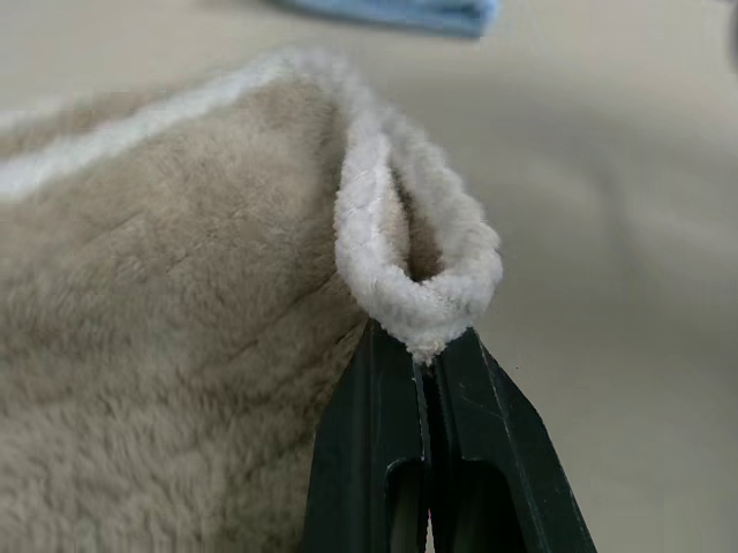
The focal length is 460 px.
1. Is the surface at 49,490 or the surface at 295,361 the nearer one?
The surface at 49,490.
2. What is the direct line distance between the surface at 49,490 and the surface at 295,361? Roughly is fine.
43 millimeters.
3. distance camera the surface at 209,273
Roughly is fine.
98 millimeters.
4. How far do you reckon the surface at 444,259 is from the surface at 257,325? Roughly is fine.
41 millimeters.
